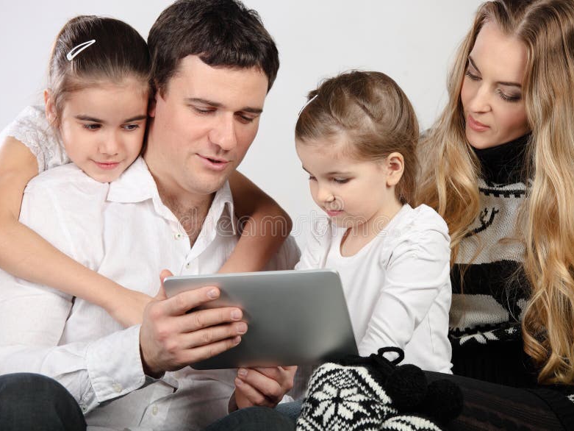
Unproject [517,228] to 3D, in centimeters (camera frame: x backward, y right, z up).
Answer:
(-254, 72, -4)

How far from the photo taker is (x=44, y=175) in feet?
7.71

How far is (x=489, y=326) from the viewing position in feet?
8.16

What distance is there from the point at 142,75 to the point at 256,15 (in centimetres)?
41

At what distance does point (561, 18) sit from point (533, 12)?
8 centimetres

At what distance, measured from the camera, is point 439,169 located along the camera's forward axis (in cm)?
264

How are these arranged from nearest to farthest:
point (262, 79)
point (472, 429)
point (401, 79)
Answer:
point (472, 429) < point (262, 79) < point (401, 79)

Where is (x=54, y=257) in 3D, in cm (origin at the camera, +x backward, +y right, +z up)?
(-216, -62, -11)

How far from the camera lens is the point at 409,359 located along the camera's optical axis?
2.25 metres

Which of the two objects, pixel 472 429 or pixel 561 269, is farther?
pixel 561 269

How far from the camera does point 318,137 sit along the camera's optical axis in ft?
7.30

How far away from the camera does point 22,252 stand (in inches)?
84.6

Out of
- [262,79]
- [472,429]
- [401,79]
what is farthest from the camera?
[401,79]

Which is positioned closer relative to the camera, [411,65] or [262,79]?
[262,79]

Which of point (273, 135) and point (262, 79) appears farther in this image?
point (273, 135)

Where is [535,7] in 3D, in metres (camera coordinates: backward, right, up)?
(-2.49, 0.76, 0.64)

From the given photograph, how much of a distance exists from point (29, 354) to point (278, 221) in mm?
925

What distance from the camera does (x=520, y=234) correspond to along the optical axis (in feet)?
8.26

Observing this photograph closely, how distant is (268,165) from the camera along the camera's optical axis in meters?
3.84

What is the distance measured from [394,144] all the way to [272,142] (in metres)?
1.61

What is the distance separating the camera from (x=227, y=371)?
96.9 inches

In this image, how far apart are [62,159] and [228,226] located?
56cm

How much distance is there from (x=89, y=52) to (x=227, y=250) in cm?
74
